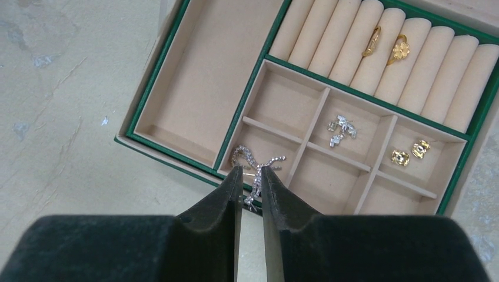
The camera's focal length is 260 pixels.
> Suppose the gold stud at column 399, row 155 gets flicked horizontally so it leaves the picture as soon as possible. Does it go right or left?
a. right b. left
a
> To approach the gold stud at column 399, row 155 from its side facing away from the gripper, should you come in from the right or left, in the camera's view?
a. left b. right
b
